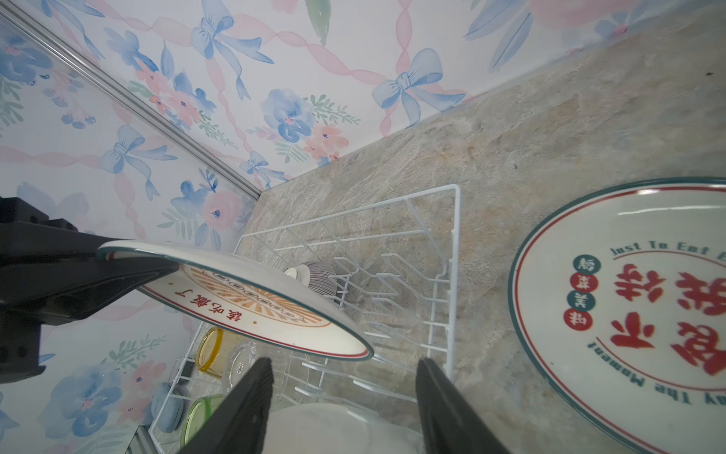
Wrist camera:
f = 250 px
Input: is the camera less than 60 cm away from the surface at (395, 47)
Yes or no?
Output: yes
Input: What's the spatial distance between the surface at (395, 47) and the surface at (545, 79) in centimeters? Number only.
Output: 24
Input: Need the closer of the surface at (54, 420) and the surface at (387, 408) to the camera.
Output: surface at (387, 408)
